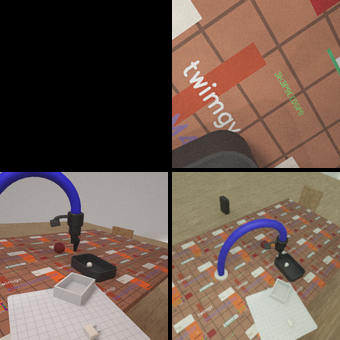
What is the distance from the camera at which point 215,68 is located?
195 mm

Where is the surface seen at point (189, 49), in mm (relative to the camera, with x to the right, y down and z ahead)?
(-61, -32, 186)

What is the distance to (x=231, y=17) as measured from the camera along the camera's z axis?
190 millimetres

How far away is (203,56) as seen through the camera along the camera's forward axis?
19.0 cm

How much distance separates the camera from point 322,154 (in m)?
0.241

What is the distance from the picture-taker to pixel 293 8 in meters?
0.203

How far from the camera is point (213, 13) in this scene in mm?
186

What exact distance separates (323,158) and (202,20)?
196 millimetres

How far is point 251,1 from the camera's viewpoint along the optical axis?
19.2 cm

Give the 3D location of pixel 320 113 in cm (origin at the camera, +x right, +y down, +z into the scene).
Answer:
(6.8, 3.2, 23.0)

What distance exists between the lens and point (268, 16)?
19.8cm

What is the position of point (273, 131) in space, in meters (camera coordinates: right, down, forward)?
(0.017, 0.051, 0.221)

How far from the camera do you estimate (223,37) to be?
192 millimetres
